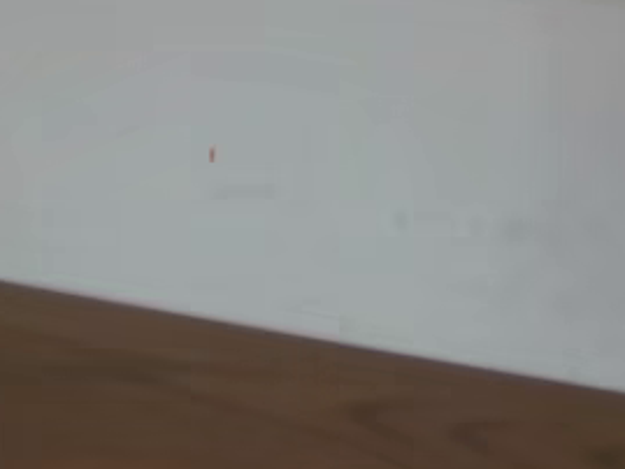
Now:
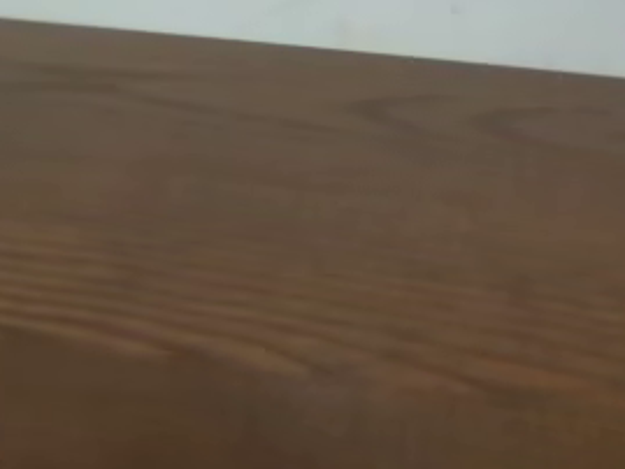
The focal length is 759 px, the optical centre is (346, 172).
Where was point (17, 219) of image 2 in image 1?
out of view
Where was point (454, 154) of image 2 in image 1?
[433, 468]
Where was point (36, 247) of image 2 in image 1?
out of view
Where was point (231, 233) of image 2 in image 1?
out of view
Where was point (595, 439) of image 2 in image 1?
out of view
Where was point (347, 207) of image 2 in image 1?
out of view
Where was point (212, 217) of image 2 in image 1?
out of view
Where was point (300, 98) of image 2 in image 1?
[307, 397]
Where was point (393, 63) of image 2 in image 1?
[388, 361]
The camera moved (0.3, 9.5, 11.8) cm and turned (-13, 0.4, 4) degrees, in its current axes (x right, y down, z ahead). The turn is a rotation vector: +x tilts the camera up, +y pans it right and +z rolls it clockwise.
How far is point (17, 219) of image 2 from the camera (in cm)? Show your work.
Match in image 1: out of view, so can't triangulate
Depth by eye ≈ 39.7 cm
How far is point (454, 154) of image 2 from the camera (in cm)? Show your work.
Match in image 1: (433, 468)
Lens distortion: small
Without the rotation = (433, 468) rotated by (13, -0.4, -4) degrees = (436, 277)
Disparity in y = 277 - 154 = 123 px
Pixels from centre = 277 - 172 = 105 px
Depth = (focal length · move down - pixels from centre · move ahead) / disparity = (759 · 9.5 - 105 · 11.8) / 123 = (7210.5 - 1239) / 123 = 5971.5 / 123 = 48.5 cm
